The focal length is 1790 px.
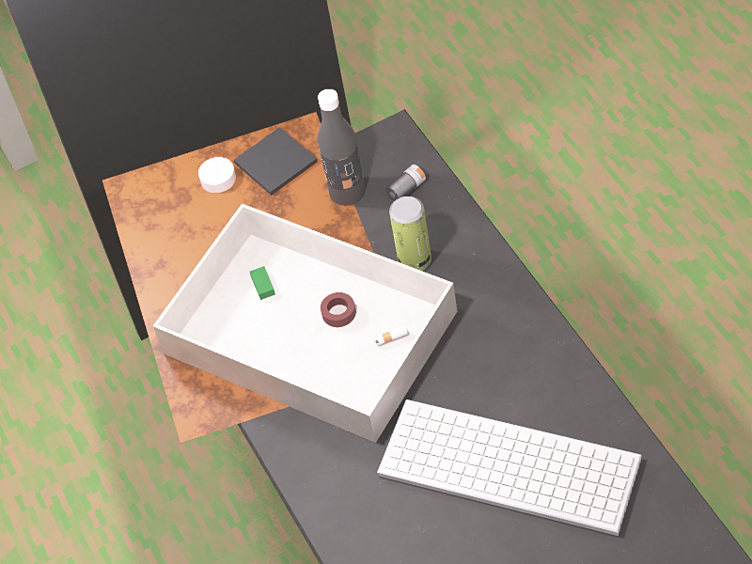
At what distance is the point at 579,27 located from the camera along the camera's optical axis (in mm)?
3998

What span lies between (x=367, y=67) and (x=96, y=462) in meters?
1.12

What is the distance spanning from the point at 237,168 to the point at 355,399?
51.5 cm

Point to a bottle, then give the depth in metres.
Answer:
(339,152), 2.804 metres

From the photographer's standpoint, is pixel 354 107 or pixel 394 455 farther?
pixel 354 107

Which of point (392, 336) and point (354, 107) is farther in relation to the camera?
point (354, 107)

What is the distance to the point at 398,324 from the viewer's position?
108.40 inches

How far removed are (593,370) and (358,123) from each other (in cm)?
137.8

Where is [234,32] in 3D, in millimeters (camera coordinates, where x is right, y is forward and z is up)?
(-249, 3150, 440)

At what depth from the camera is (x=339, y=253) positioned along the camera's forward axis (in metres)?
2.79

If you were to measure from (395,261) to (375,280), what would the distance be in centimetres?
7.9

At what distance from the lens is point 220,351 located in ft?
8.78

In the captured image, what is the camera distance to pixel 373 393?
2.68m

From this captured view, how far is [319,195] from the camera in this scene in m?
2.93

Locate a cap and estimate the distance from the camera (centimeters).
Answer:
[217, 175], 295.2 centimeters

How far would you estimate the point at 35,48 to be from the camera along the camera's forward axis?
2955mm

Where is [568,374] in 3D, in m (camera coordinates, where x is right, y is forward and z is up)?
(0.287, 2.667, -0.138)

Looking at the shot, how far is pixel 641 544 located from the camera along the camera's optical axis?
2487 millimetres

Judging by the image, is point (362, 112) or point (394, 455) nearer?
point (394, 455)
